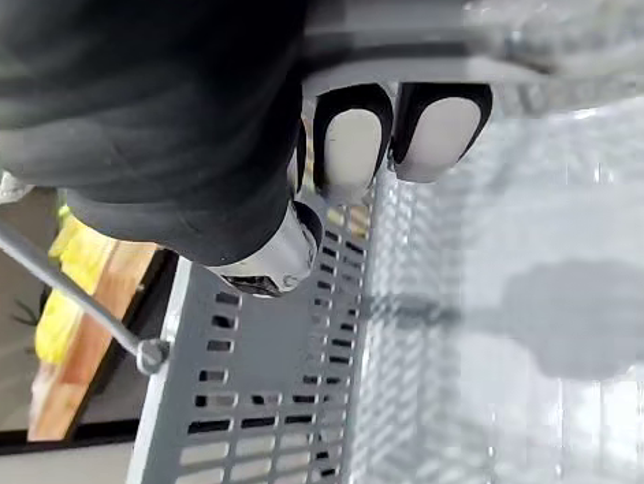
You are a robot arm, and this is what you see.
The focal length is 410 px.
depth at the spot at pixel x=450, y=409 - 30.3 centimeters
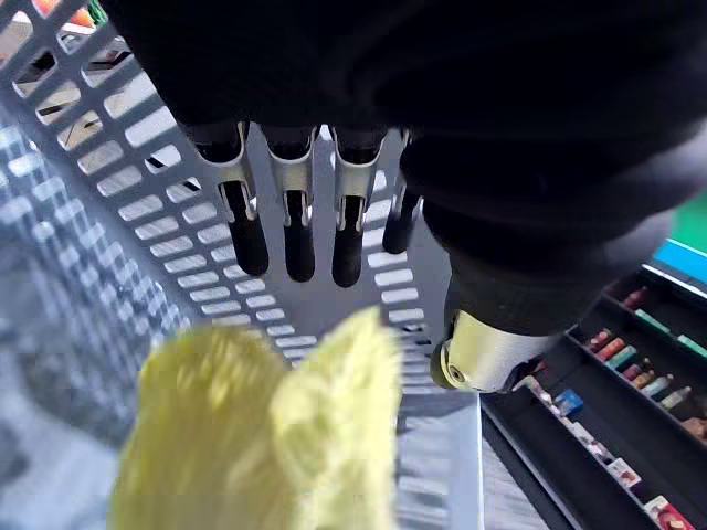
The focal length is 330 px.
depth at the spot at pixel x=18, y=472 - 13.0 centimeters
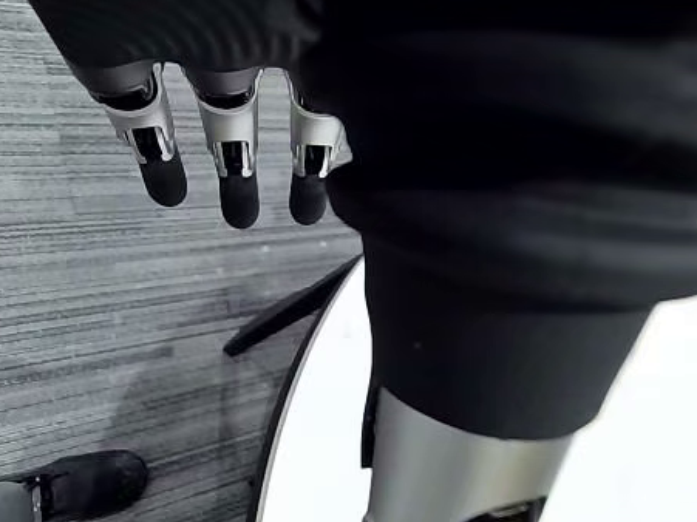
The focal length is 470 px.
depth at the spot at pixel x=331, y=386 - 27.1 centimeters
